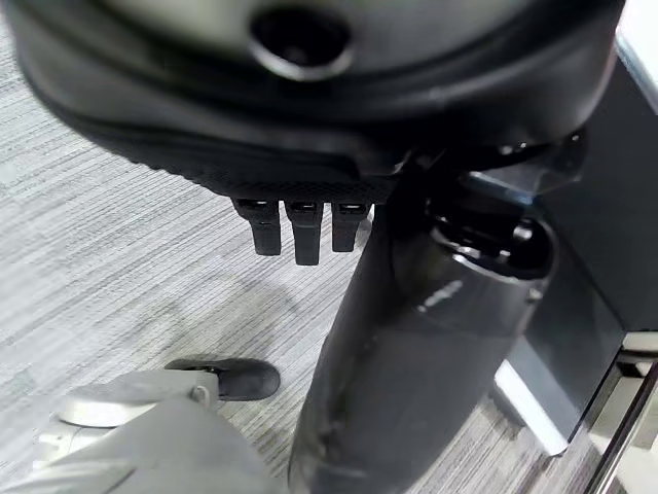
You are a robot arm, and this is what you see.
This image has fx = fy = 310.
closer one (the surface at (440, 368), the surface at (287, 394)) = the surface at (440, 368)
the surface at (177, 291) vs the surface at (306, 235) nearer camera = the surface at (306, 235)
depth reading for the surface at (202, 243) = 59.7 cm
